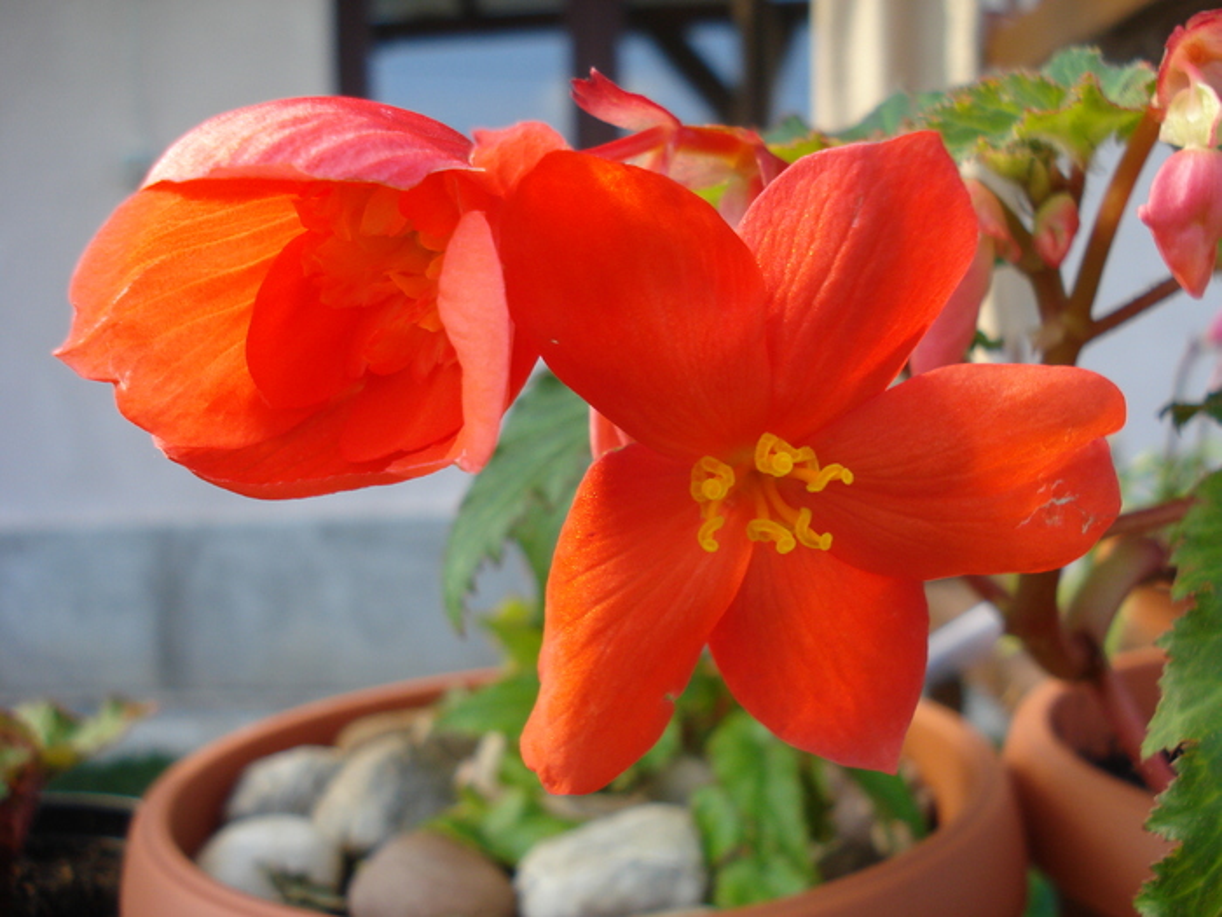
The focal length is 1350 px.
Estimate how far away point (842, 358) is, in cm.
16.6
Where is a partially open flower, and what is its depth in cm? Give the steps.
Location: (309, 297)
Edge pixels: (58, 353), (494, 255)
Size in the image = sqrt((494 - 58)**2 + (353 - 255)**2) = 447 px
True size ~ 5.6 cm
Distance from the camera = focal length * true size / size in the image = 1350 * 5.6 / 447 = 16.9 cm
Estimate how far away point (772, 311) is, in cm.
16.4
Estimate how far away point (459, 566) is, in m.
0.273
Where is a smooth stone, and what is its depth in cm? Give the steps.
Location: (271, 853)
Edge pixels: (199, 853), (343, 854)
Size in the image = sqrt((343 - 199)**2 + (854 - 853)**2) = 144 px
True size ~ 3.4 cm
Distance from the camera = focal length * true size / size in the image = 1350 * 3.4 / 144 = 31.9 cm
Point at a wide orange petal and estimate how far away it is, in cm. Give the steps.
Location: (624, 619)
Edge pixels: (575, 790), (669, 461)
Size in the image = sqrt((669 - 575)**2 + (790 - 461)**2) = 342 px
True size ~ 4.1 cm
Distance from the camera = focal length * true size / size in the image = 1350 * 4.1 / 342 = 16.2 cm
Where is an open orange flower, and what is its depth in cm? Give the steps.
Location: (779, 448)
Edge pixels: (753, 710), (816, 154)
Size in the image = sqrt((816 - 753)**2 + (710 - 154)**2) = 560 px
True size ~ 6.8 cm
Distance from the camera = focal length * true size / size in the image = 1350 * 6.8 / 560 = 16.4 cm
